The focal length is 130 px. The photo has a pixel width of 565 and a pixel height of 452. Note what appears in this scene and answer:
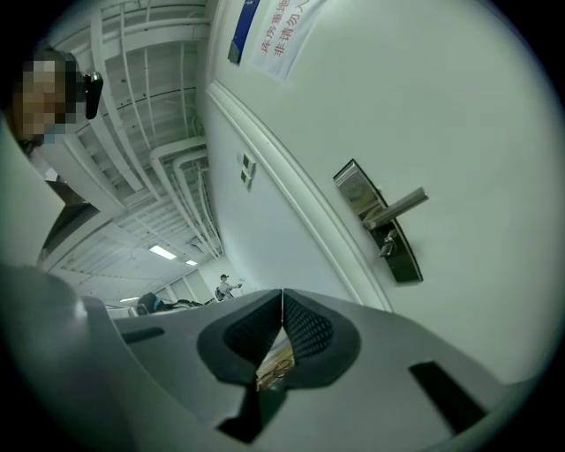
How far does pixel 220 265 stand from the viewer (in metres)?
3.52

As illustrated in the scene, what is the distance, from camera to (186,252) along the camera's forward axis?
9.420 ft

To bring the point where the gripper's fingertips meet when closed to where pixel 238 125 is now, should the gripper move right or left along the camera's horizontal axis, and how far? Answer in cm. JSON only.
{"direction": "left", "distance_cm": 18.0}

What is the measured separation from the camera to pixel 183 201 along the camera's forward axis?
147.8 cm

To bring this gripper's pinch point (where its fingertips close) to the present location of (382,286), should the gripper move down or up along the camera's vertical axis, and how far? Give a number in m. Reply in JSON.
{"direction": "down", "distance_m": 0.126}

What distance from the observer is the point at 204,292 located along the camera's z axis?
10.410 feet

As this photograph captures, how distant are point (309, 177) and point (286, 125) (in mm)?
164

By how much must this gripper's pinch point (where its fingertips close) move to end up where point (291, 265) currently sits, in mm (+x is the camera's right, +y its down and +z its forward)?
(53, 174, 622)

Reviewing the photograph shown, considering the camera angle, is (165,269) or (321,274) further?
(165,269)

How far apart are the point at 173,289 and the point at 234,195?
13.774 ft

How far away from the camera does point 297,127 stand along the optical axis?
0.31 metres

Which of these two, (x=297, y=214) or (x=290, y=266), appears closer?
(x=297, y=214)

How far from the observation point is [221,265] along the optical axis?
11.560ft

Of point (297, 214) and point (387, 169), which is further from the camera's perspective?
point (297, 214)

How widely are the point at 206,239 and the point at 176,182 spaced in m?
2.07

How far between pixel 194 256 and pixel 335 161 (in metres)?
3.92

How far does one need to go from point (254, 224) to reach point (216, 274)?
10.770 ft

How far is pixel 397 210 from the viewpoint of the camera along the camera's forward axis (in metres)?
0.17

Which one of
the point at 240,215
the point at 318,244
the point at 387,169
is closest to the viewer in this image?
the point at 387,169

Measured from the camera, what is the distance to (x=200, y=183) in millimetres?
1359

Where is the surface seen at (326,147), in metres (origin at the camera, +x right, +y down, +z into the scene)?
(0.100, -0.181, 0.280)

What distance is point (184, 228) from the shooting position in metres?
2.43

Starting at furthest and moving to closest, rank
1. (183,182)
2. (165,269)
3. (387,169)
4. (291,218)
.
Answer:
(165,269) > (183,182) > (291,218) > (387,169)

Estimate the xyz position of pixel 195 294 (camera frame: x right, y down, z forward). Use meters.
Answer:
(-2.477, 1.960, 3.106)

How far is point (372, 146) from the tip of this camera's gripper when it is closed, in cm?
28.5

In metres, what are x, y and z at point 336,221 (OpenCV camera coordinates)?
(0.148, -0.010, 0.357)

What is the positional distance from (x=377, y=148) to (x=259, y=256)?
112.2 cm
